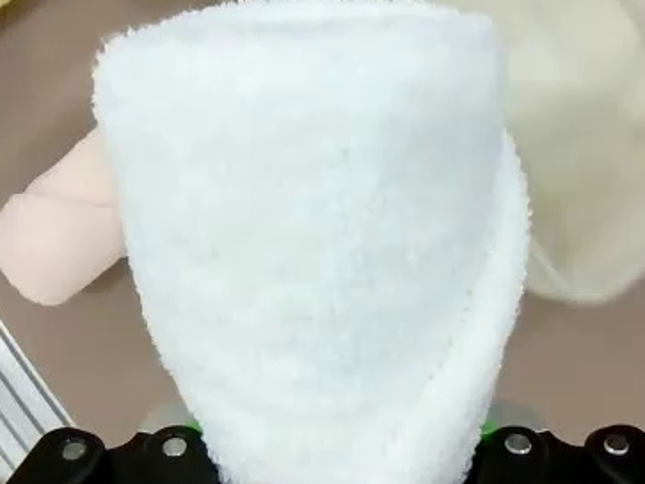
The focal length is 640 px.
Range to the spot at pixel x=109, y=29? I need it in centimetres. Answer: I'd estimate 42.2 centimetres.
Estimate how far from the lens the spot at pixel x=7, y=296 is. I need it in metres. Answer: About 0.435 metres from the camera.
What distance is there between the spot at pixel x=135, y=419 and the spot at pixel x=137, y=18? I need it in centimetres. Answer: Roughly 28.5 centimetres.
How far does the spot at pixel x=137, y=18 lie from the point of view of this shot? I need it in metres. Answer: Depth: 0.422 metres.
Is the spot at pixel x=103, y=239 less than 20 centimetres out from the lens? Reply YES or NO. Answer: NO
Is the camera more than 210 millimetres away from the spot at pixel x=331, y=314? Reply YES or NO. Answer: NO
